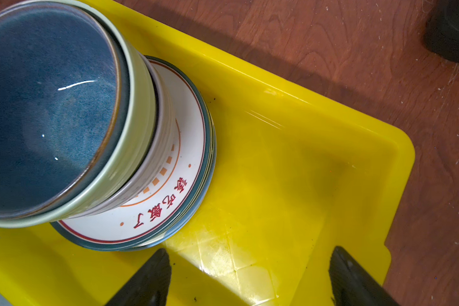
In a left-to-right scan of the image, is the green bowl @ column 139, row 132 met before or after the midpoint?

Before

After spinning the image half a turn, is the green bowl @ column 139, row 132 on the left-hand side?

No

